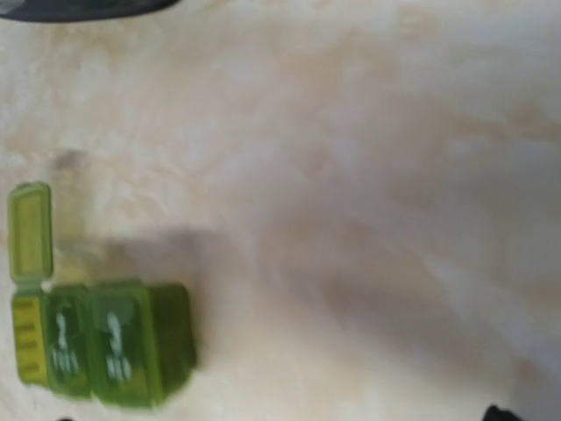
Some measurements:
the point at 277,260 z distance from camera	134 mm
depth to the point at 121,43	175 mm
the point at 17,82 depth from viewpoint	218 mm
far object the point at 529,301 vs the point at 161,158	The point at 161,158
